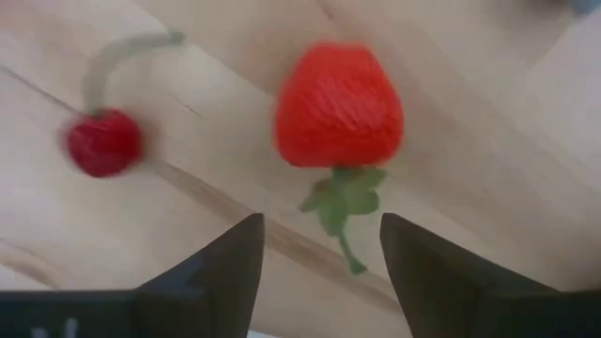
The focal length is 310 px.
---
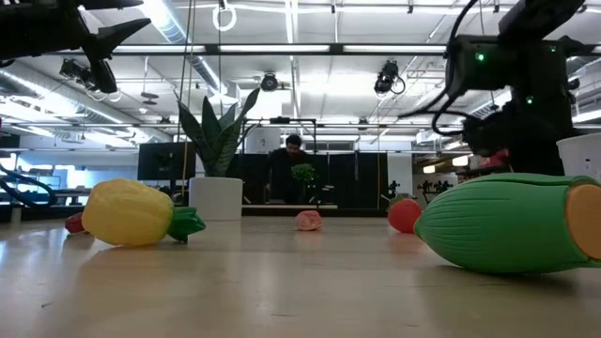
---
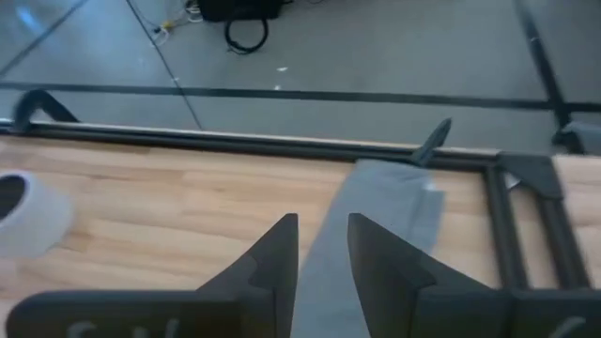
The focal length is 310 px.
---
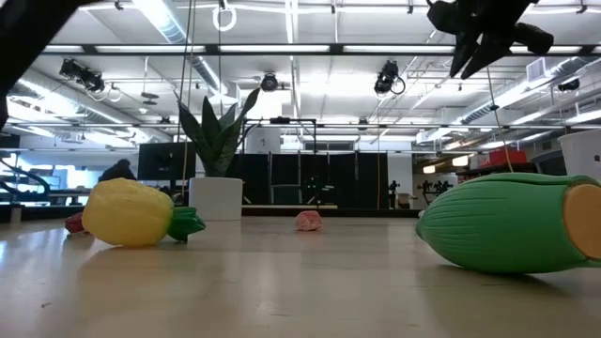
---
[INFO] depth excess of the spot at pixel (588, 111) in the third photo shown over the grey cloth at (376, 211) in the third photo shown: 107.9 cm
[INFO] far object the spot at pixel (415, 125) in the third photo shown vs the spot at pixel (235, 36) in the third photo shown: The spot at pixel (235, 36) in the third photo shown
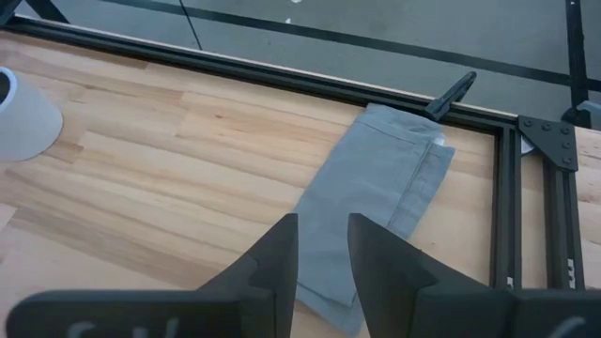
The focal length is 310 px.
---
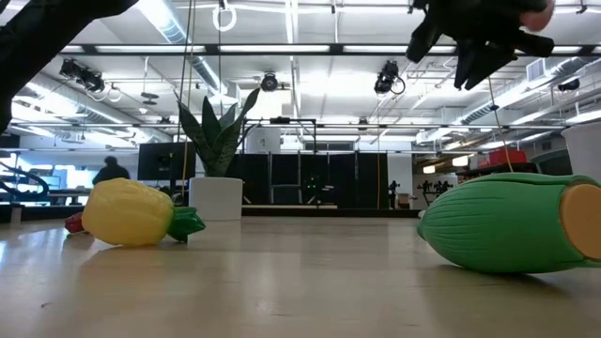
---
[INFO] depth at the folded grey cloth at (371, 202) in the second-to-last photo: 34.6 cm
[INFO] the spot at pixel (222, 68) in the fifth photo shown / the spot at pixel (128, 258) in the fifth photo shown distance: 27.5 cm
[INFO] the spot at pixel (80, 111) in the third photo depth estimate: 201.1 cm
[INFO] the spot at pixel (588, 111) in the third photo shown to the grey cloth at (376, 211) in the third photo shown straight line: 172.5 cm
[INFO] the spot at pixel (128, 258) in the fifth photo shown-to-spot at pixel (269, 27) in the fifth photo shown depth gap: 137.5 cm
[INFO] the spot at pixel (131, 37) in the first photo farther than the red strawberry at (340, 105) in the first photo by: 2.6 cm
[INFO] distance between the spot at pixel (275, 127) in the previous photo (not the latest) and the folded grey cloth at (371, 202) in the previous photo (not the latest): 15.7 cm
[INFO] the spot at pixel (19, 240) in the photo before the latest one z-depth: 35.1 cm
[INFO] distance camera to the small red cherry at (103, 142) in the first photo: 10.8 cm
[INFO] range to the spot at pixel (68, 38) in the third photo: 260.3 cm
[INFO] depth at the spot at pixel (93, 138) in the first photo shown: 10.7 cm
